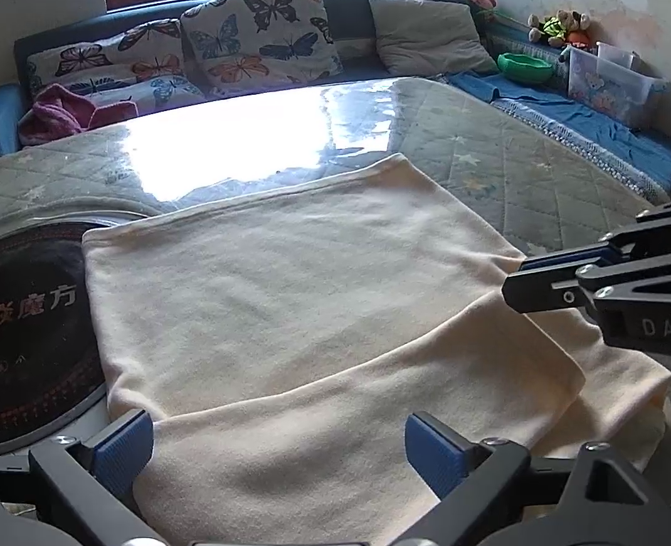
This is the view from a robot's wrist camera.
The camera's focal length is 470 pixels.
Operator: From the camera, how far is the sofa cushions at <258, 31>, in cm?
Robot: 164.2 cm
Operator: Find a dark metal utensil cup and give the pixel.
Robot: not in frame
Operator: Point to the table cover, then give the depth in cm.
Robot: <496, 164>, 45.8 cm
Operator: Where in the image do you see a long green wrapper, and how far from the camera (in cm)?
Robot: no long green wrapper in this image
